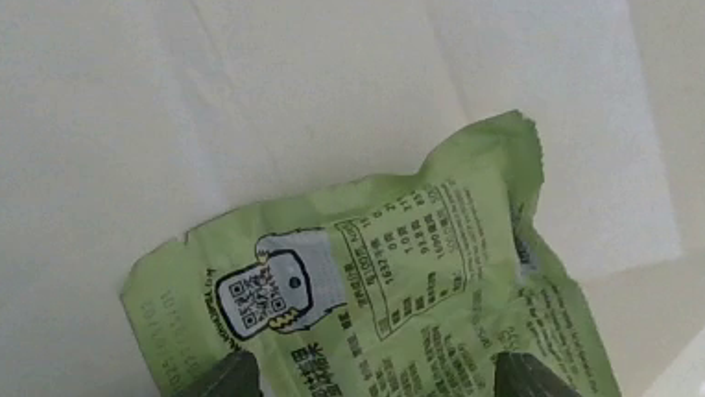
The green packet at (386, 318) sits 2.8 centimeters from the gripper's fingertips.
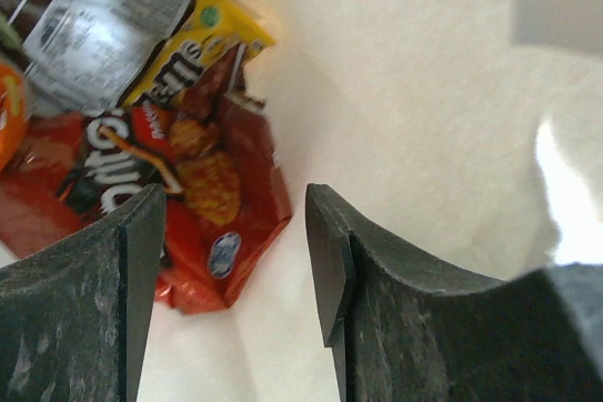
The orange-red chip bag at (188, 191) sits 15.7 centimeters from the gripper's fingertips.
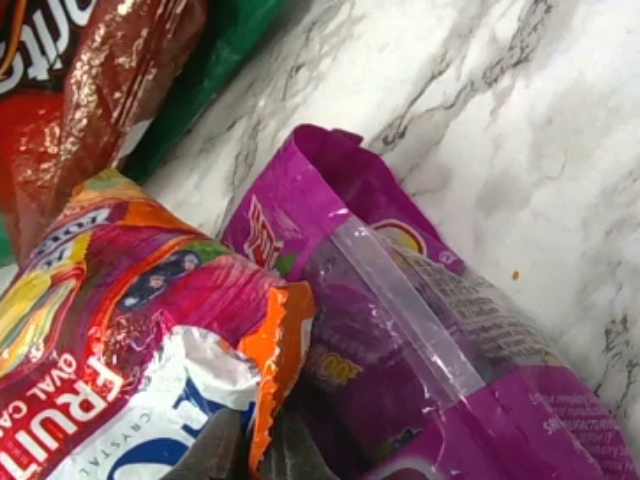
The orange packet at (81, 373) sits 4.4 centimeters from the gripper's fingertips.
